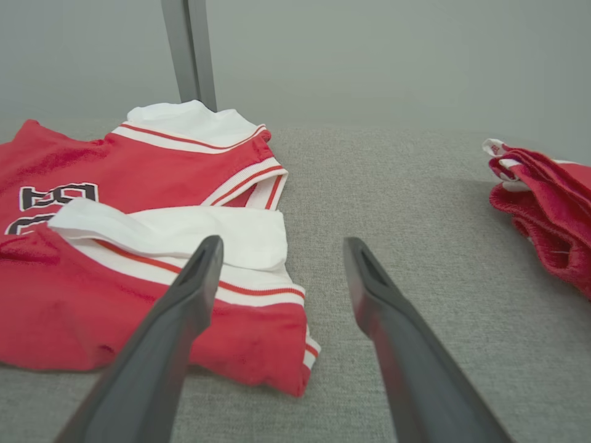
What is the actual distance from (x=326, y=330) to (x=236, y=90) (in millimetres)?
584

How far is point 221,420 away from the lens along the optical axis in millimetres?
129

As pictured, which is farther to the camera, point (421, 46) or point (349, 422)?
point (421, 46)

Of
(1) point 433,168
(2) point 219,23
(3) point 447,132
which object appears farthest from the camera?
(2) point 219,23

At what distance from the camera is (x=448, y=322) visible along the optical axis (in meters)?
0.17

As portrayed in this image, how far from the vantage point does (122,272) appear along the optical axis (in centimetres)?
15.5

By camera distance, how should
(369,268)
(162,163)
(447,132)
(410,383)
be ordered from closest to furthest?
(410,383), (369,268), (162,163), (447,132)

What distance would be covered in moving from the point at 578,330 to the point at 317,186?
184 mm

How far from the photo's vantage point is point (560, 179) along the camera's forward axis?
0.623 feet

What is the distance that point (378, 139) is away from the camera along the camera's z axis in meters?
0.34

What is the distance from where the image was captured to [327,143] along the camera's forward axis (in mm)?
326

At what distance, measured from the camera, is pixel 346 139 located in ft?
1.11

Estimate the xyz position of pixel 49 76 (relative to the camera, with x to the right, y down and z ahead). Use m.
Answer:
(-0.518, -0.307, 0.588)

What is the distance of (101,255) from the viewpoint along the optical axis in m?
0.16

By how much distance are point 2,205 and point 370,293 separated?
270 mm

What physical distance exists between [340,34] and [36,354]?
0.63 meters

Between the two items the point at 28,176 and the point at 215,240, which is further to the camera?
the point at 28,176

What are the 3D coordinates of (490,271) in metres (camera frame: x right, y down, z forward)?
(0.124, 0.032, 0.202)

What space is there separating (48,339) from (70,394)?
2.7 cm

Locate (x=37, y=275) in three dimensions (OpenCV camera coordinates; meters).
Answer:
(-0.143, 0.030, 0.155)

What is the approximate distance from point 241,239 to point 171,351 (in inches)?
4.62

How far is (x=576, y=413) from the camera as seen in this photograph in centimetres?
14.4

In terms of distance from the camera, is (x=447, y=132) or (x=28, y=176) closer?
(x=28, y=176)
